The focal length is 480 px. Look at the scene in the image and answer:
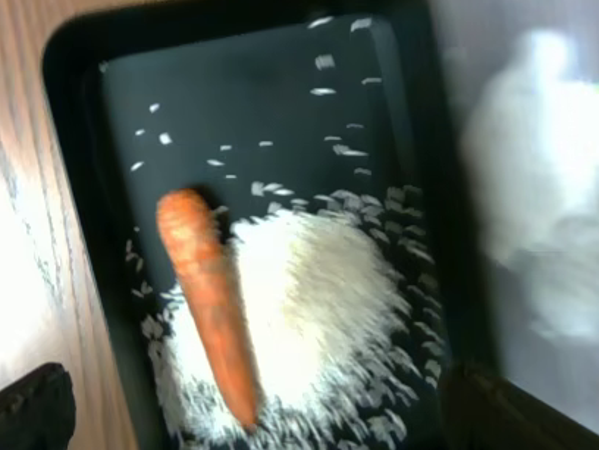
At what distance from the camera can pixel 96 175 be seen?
236mm

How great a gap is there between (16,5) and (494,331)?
29.8 centimetres

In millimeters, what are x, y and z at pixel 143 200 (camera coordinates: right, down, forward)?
(-82, -13, 244)

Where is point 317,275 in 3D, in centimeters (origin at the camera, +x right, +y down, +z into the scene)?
(1.0, 2.8, 27.1)

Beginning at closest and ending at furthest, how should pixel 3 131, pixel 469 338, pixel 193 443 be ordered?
pixel 3 131 < pixel 193 443 < pixel 469 338

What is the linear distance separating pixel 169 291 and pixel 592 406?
0.265 meters

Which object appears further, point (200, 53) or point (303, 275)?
point (303, 275)

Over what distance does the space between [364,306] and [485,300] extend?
6.4cm

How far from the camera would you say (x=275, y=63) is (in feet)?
0.844

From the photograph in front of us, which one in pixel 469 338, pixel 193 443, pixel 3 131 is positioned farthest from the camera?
pixel 469 338

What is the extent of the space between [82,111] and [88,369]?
13.5cm

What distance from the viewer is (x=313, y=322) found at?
0.272 meters

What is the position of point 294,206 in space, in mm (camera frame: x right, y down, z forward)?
(-3, -10, 265)

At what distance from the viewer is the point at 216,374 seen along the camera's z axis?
24.6 cm

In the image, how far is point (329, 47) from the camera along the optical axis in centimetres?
26.4

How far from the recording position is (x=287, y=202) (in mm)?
264

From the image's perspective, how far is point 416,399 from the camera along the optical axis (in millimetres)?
292

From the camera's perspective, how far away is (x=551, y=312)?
282 millimetres

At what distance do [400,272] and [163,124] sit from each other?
6.18 inches

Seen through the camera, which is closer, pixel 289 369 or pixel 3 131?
pixel 3 131

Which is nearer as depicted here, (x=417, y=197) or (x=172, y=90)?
(x=172, y=90)

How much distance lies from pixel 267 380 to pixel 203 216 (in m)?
0.102

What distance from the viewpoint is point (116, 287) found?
0.242m
